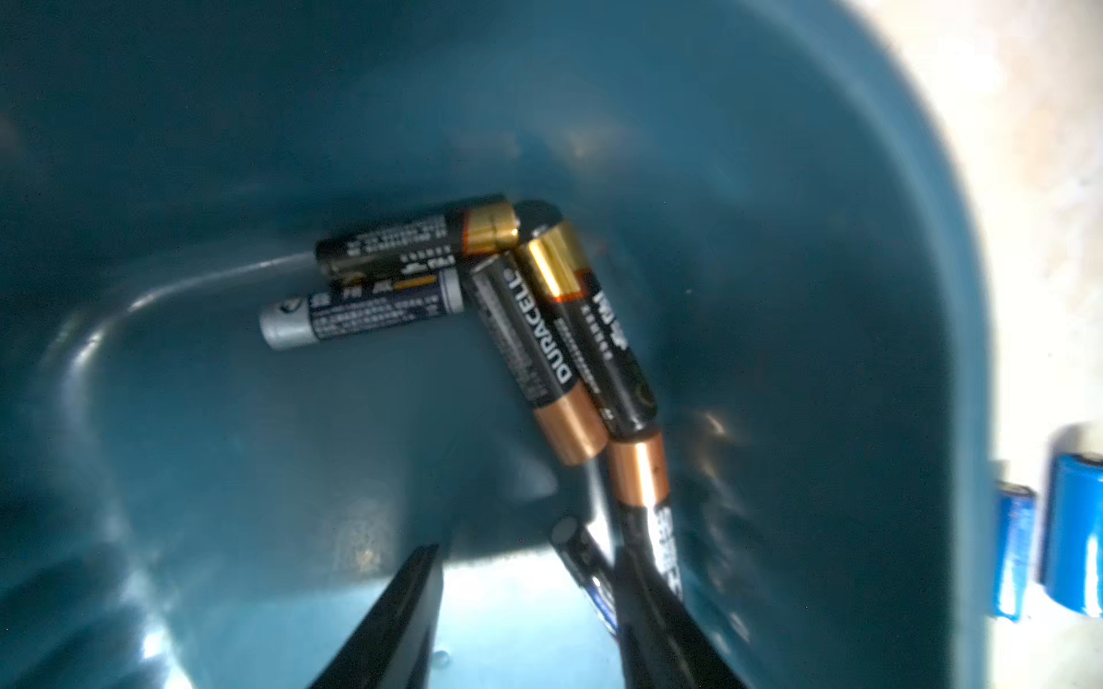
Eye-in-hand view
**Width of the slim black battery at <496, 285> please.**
Around 13 mm.

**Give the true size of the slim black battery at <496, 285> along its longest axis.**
Around 51 mm.

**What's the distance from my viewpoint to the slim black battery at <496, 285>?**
Around 86 mm.

